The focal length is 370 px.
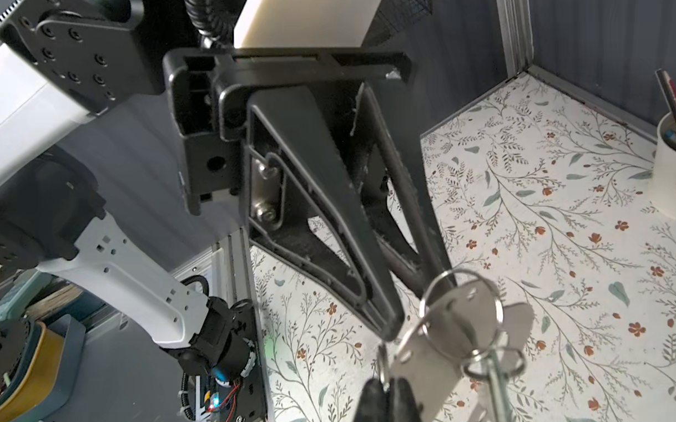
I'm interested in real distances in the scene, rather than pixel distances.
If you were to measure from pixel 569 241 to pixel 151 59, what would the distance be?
541mm

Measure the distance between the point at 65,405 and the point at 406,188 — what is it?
915mm

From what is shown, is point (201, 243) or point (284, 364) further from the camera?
point (201, 243)

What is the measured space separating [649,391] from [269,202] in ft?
1.522

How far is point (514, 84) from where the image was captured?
760 millimetres

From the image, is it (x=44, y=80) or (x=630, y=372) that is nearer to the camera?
(x=44, y=80)

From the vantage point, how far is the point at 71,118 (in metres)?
0.251

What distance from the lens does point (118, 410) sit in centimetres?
72.3

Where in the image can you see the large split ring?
(461, 306)

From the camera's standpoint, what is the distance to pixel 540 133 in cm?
65.0

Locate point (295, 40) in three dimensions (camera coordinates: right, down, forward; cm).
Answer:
(-1.5, -5.9, 13.7)

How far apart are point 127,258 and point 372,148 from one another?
0.406 metres

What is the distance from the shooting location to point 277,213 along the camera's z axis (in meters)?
0.153

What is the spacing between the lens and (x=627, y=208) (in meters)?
0.491

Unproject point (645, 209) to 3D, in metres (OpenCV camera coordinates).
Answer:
(0.440, -0.001, 0.478)

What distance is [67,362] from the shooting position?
0.830m

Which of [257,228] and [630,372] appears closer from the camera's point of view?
[257,228]

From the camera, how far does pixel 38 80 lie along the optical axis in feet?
0.762
